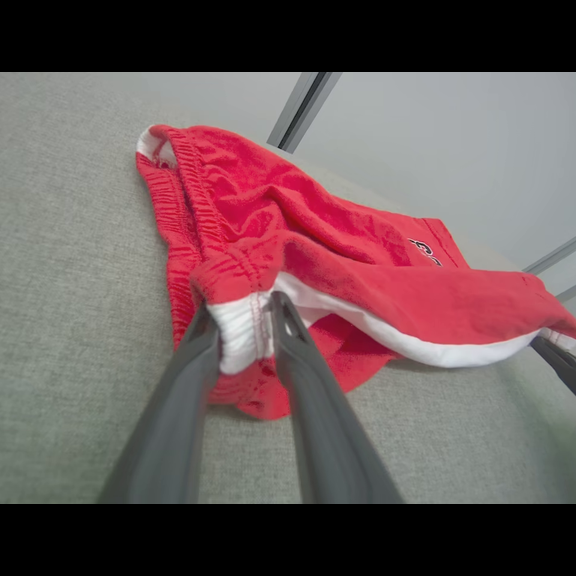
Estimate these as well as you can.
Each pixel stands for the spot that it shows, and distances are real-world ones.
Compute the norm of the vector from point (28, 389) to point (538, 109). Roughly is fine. 95 centimetres
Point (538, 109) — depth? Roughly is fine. 66 centimetres
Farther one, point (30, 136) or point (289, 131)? Point (289, 131)
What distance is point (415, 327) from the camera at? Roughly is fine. 19 centimetres
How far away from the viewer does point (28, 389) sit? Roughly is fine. 9 centimetres
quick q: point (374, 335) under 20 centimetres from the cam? Yes
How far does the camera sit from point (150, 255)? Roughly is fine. 15 centimetres
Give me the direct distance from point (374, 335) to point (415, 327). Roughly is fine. 4 centimetres
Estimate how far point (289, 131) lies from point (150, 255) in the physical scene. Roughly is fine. 59 centimetres
